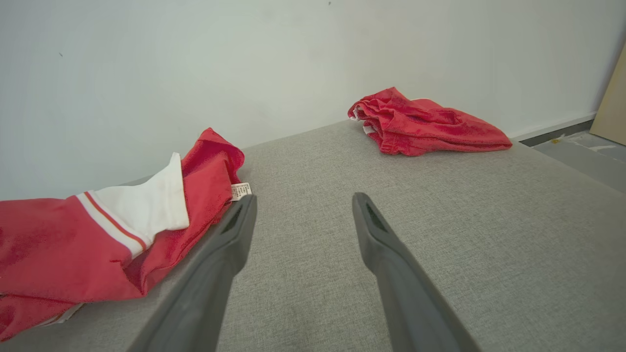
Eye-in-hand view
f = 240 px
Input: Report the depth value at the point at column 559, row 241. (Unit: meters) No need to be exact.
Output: about 0.18m
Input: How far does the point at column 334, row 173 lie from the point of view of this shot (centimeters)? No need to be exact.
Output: about 29cm
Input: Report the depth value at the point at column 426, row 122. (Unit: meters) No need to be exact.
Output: about 0.29m
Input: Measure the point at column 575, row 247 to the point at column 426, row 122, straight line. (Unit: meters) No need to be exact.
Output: about 0.19m
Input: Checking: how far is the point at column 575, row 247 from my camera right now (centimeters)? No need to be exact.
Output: about 17cm
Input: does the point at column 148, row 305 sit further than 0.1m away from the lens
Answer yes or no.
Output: yes
